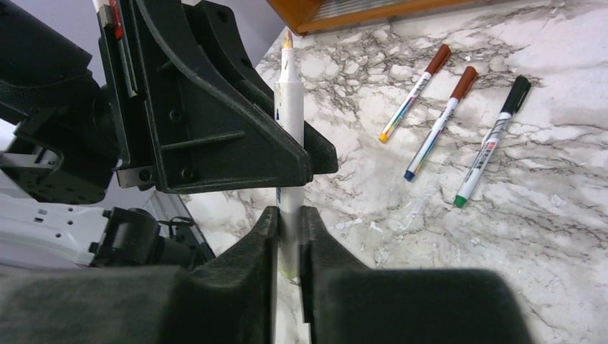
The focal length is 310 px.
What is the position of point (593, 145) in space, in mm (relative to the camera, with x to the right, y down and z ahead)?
(229, -23, 246)

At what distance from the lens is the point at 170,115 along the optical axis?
146 millimetres

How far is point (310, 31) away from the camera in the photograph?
24.26 inches

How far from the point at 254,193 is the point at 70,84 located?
319mm

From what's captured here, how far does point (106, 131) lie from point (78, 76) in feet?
0.119

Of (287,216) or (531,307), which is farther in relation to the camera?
(531,307)

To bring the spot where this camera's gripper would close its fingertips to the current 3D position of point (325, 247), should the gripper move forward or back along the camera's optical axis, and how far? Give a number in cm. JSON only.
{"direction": "back", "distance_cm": 5.7}

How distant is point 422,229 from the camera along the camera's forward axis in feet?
0.982

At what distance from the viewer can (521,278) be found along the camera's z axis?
235mm

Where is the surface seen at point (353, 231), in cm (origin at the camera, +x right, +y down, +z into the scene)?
(5.3, 6.4, 34.6)

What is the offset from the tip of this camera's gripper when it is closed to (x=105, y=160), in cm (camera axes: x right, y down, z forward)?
(-15.0, -2.9, 9.1)

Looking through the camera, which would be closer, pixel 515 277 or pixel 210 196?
pixel 515 277

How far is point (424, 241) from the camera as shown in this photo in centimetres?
29.3

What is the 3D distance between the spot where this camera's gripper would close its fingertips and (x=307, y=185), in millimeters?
274

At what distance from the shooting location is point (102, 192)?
0.826ft

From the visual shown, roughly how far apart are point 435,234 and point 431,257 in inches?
0.86

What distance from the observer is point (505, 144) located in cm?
28.8

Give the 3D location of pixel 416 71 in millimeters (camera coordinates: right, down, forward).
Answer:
(142, -132, 396)

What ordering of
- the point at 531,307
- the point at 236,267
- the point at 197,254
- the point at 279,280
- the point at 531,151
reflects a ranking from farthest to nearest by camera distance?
the point at 197,254 → the point at 279,280 → the point at 531,151 → the point at 531,307 → the point at 236,267

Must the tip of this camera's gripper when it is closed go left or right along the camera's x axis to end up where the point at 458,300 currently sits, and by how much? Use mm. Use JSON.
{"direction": "right", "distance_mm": 23}

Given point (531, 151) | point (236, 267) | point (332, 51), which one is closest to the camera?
point (236, 267)

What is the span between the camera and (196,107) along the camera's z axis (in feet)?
0.482

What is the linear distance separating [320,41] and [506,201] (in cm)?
43.8

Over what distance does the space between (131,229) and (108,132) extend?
0.255m

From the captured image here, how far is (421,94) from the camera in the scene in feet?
1.228

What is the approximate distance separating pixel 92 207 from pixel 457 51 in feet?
1.624

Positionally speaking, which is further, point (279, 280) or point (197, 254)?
point (197, 254)
